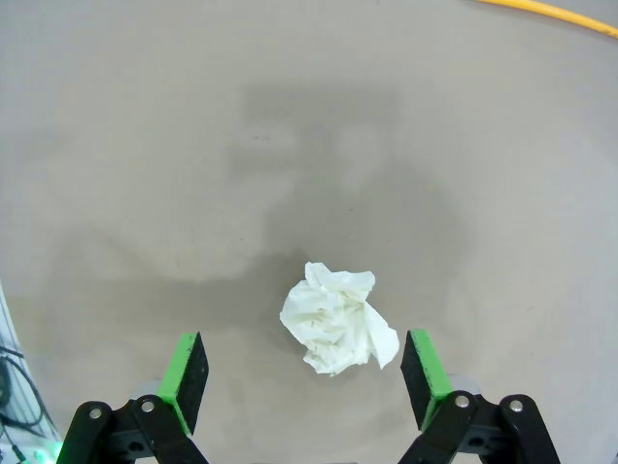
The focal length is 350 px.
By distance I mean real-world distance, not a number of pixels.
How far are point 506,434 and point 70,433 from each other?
4.70 inches

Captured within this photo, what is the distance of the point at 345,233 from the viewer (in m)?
0.183

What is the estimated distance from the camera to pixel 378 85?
0.552ft

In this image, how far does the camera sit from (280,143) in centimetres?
17.3

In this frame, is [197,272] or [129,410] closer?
[129,410]

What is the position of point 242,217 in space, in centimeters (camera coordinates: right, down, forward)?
(-3.4, -0.8, 18.0)

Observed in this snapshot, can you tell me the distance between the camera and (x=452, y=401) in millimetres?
87

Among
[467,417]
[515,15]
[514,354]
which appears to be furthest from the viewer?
[514,354]

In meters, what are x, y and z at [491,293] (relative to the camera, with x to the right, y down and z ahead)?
(0.110, 0.036, 0.191)

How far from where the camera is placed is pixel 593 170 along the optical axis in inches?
6.96

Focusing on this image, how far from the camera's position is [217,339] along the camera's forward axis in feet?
0.636

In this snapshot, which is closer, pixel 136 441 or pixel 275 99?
pixel 136 441

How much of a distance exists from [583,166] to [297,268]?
0.195m

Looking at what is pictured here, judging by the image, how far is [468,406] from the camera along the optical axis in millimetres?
84

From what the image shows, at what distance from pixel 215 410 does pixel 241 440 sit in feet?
0.100

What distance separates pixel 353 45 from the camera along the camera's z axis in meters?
0.164

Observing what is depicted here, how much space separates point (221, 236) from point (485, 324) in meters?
0.166

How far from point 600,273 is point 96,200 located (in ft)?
1.106

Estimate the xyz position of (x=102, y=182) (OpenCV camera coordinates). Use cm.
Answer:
(-11.7, -2.9, 17.5)

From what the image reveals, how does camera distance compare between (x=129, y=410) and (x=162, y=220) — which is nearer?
(x=129, y=410)

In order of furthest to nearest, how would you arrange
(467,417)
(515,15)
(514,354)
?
(514,354) → (515,15) → (467,417)

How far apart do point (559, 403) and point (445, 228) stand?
0.196 meters

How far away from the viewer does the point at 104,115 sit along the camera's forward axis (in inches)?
6.60
